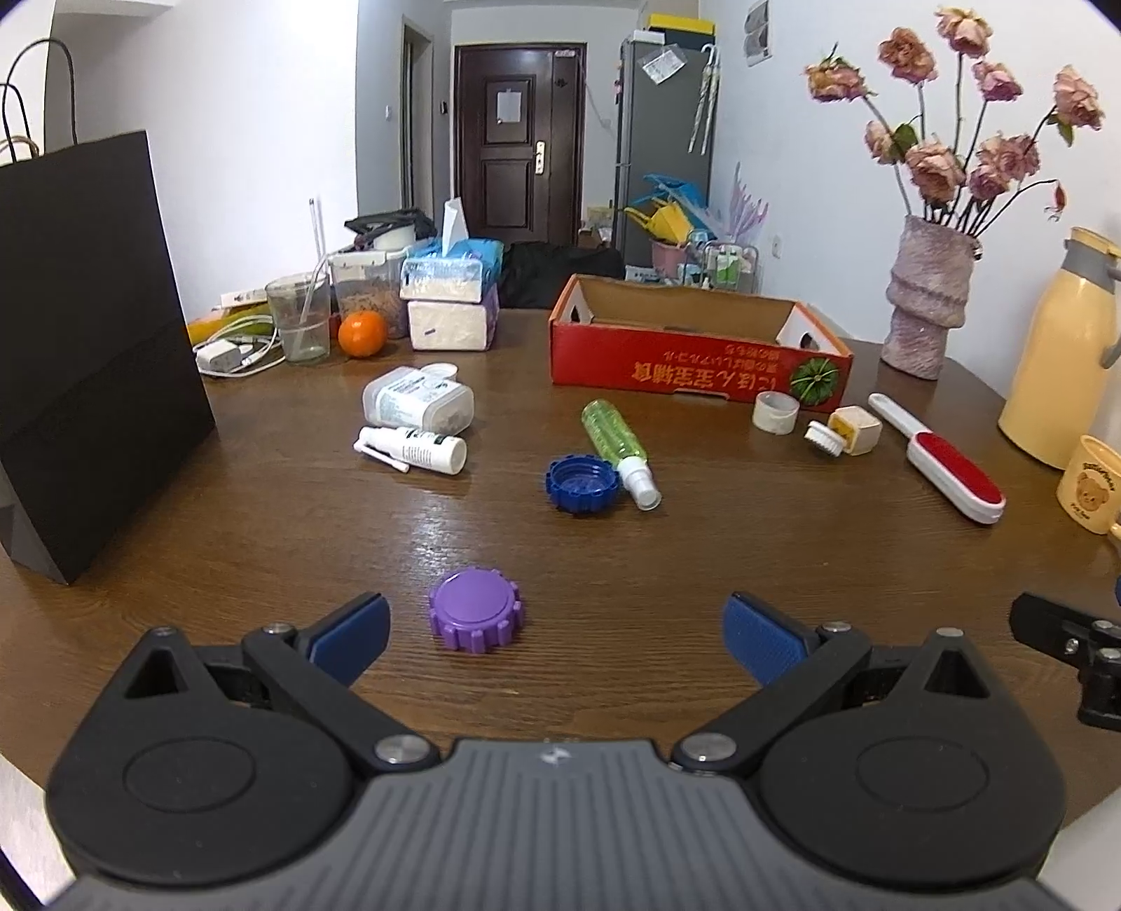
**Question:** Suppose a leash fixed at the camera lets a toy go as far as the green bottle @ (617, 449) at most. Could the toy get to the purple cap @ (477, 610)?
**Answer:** yes

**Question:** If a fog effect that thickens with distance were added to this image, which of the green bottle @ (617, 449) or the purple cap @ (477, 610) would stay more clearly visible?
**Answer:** the purple cap

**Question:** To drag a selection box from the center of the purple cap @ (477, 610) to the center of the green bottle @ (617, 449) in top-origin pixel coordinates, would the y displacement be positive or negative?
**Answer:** negative

